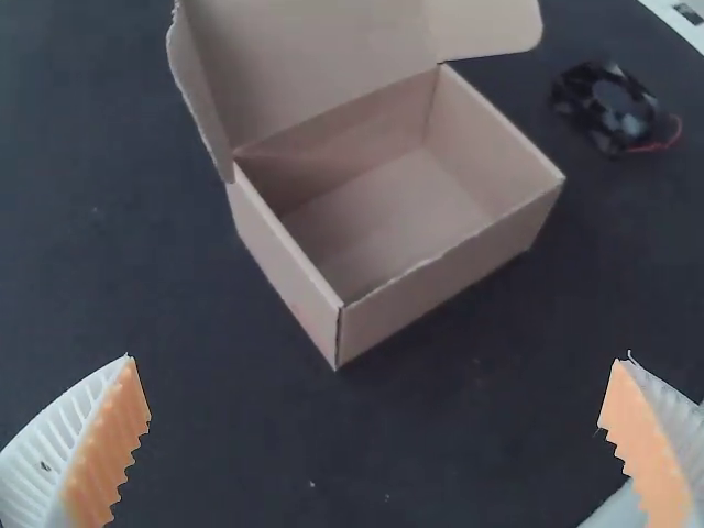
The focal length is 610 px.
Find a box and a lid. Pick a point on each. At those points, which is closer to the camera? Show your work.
Box: at (382, 187), depth ≈ 45.8 cm
Lid: at (260, 66), depth ≈ 33.4 cm
Depths: 33.4 < 45.8
Closer to the camera: lid
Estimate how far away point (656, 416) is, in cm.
10.1
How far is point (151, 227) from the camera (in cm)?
42.4
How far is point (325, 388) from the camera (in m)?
0.377
